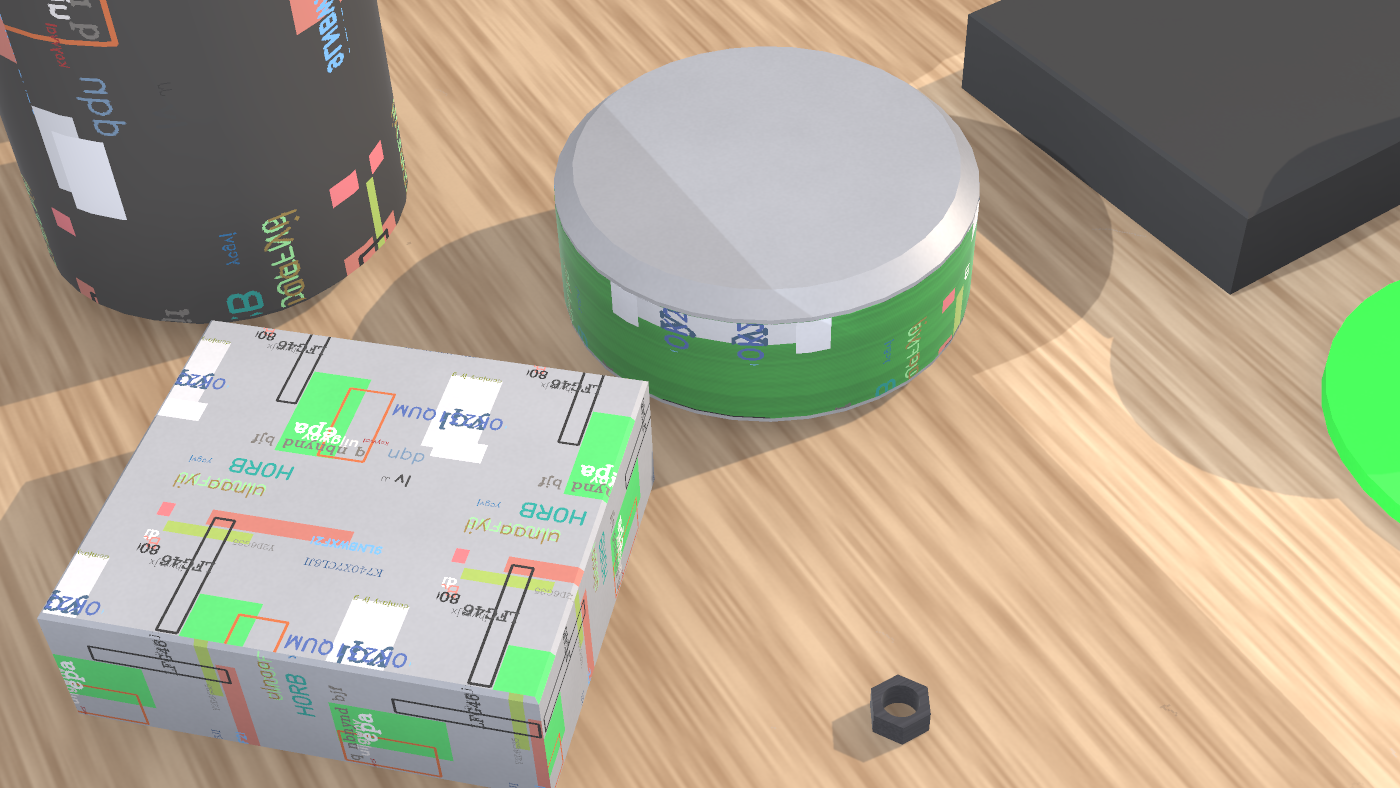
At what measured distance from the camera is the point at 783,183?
37.1cm

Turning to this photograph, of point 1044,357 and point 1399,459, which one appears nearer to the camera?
point 1399,459

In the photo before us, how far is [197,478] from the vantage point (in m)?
0.329

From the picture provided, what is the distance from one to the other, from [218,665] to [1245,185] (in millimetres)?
223

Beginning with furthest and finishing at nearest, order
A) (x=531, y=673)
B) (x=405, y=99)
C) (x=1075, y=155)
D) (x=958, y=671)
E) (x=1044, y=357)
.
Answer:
(x=405, y=99)
(x=1075, y=155)
(x=1044, y=357)
(x=958, y=671)
(x=531, y=673)

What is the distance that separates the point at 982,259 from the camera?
406 mm

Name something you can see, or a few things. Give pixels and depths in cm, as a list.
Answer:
- box (362, 555): 31.6 cm

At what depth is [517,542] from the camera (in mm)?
317

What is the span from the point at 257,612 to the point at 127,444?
0.269 ft

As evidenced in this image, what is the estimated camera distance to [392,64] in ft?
1.515

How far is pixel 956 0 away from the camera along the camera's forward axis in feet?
1.559

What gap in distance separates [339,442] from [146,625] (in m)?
0.048

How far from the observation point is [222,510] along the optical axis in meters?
0.324

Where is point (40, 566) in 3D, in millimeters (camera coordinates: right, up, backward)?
(-123, -32, -353)

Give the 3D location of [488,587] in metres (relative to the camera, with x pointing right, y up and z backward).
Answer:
(-0.035, -0.032, -0.310)

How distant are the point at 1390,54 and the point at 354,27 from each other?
0.225 meters

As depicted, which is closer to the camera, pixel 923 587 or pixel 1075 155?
pixel 923 587

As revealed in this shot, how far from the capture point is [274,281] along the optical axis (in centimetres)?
38.7
